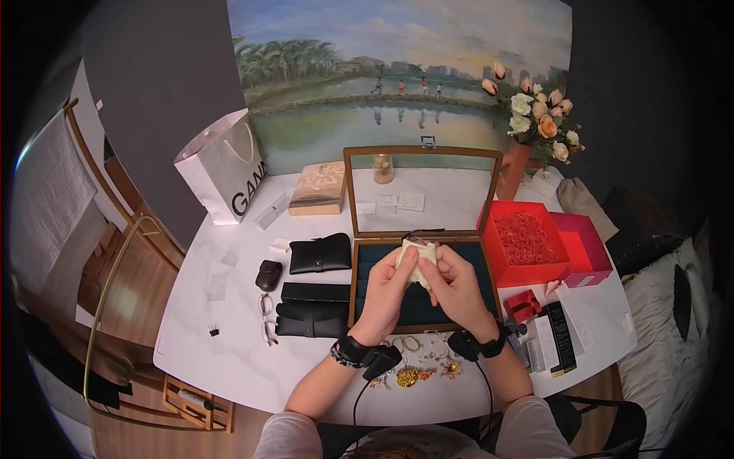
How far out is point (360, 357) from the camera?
319 millimetres

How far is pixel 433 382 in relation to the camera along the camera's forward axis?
1.361ft

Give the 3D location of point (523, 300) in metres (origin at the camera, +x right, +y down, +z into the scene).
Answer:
(0.380, 0.148, 0.478)

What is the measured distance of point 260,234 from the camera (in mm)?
705

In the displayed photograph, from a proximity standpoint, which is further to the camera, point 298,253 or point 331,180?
point 331,180

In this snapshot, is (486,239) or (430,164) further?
(430,164)

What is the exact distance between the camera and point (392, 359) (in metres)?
0.303

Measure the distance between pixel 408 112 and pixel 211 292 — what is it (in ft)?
2.829

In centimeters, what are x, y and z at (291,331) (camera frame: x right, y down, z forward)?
(-17.4, 20.3, 47.6)

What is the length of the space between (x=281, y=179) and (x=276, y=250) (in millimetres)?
344

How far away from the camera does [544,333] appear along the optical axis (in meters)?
0.406

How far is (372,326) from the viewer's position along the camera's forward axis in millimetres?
309

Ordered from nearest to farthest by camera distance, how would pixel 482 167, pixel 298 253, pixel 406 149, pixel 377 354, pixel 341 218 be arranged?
pixel 377 354
pixel 406 149
pixel 298 253
pixel 341 218
pixel 482 167

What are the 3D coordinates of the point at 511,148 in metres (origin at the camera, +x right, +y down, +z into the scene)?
(0.449, -0.291, 0.602)

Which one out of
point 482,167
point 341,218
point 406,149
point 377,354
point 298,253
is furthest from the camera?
point 482,167

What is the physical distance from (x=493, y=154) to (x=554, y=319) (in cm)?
42.3

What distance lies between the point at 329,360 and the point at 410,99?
0.769 metres

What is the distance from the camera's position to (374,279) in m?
0.329

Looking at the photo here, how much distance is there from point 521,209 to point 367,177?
551mm

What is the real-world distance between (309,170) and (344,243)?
0.381 m

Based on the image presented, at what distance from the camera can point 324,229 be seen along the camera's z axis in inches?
27.09

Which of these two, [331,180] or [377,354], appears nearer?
[377,354]

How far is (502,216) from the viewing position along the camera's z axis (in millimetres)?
621
